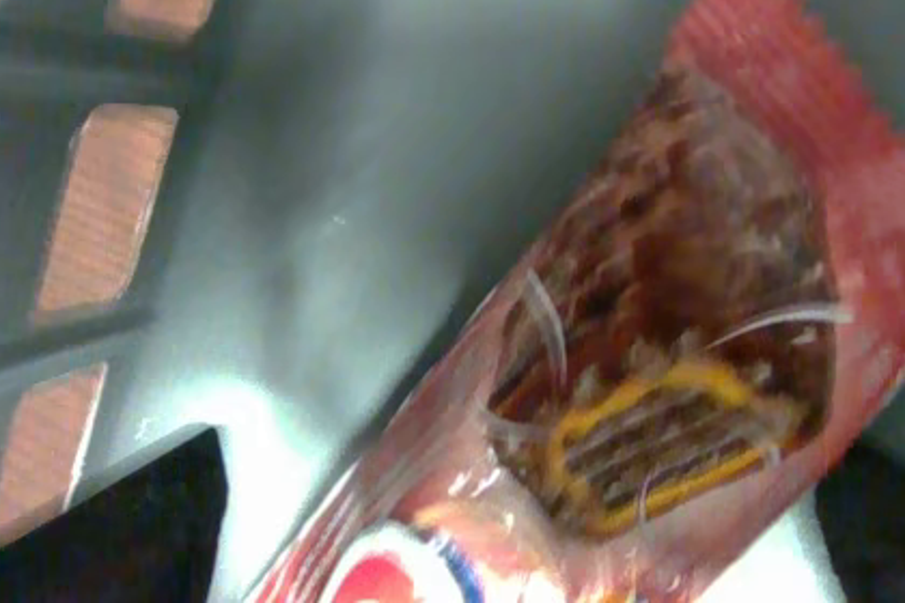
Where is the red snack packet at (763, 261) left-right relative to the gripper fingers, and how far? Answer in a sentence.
Measured sideways from the fingers, the position of the red snack packet at (763, 261) is 28 millimetres to the right.
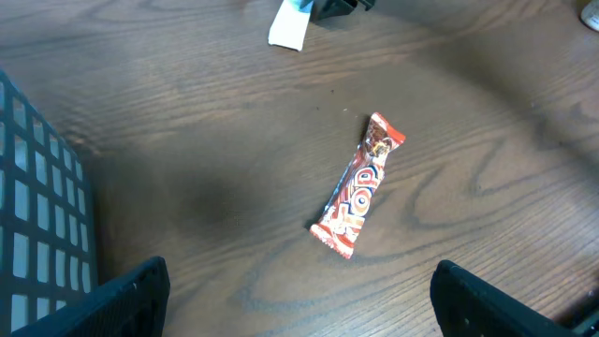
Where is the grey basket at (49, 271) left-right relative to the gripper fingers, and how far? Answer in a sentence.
Measured sideways from the fingers, the position of the grey basket at (49, 271) is 167 millimetres to the left.
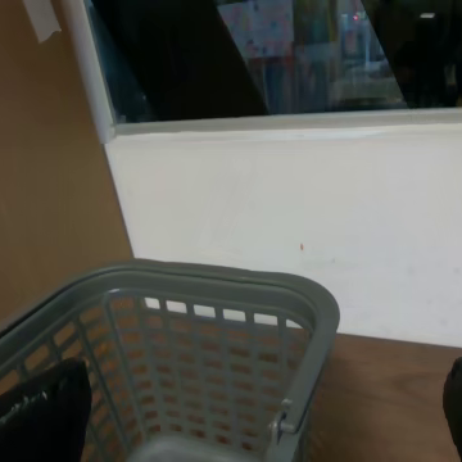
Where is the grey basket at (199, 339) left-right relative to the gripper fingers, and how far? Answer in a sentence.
Measured sideways from the fingers, the position of the grey basket at (199, 339) is 71 millimetres to the left.
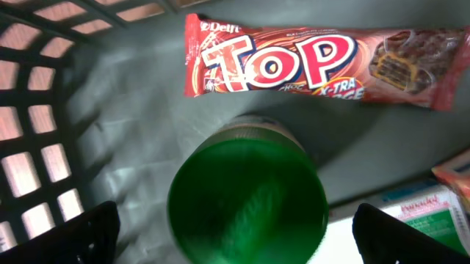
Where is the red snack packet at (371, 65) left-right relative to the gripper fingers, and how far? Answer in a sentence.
Measured sideways from the fingers, the position of the red snack packet at (371, 65) is 82 millimetres to the right.
